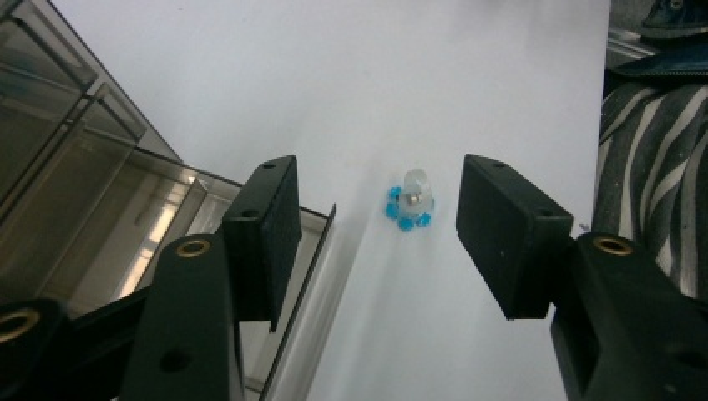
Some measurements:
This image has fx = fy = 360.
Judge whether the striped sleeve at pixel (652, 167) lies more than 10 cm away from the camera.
yes

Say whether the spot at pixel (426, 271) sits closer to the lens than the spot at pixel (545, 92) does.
yes

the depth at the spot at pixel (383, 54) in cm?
about 22.3 cm

